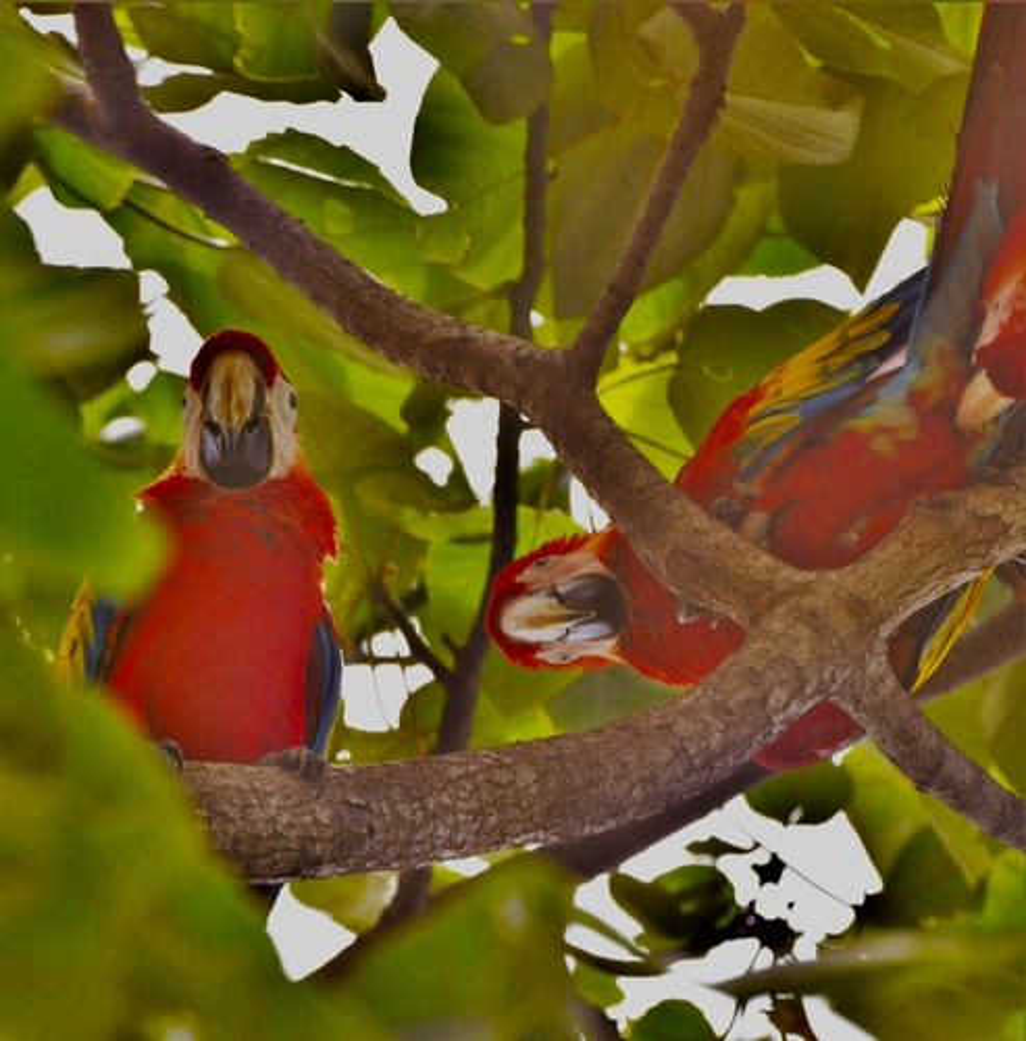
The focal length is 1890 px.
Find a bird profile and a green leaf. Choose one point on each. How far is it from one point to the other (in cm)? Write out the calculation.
Bird profile: at (225, 579), depth ≈ 139.0 cm
Green leaf: at (875, 175), depth ≈ 164.0 cm
Difference in the image plane ≈ 62.7 cm
Depth difference = 164.0 − 139.0 = 25.0 cm
Total distance = √(difference in the image plane² + depth difference²) = √(62.7² + 25.0²) = 67.5 cm
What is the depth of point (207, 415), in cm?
141.8
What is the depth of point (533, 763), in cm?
108.0
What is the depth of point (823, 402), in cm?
145.8
